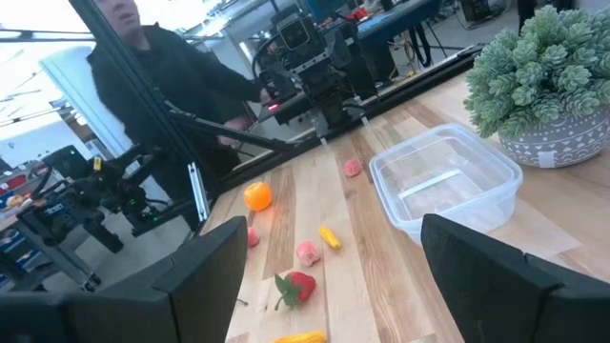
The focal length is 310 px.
where's the small yellow pepper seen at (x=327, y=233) relative to the fingertips? xyz in mm, axes x right, y down, z forward -> [17, 60, 294]
